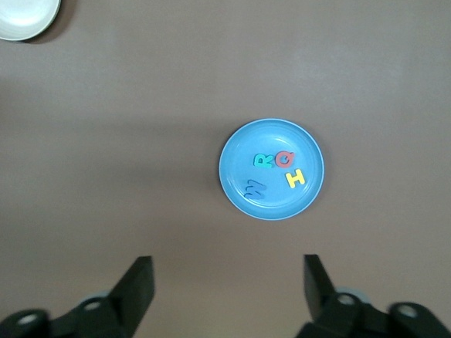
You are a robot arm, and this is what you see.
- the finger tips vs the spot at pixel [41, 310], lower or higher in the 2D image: higher
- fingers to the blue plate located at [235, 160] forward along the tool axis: 16.6 in
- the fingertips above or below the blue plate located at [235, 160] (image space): below
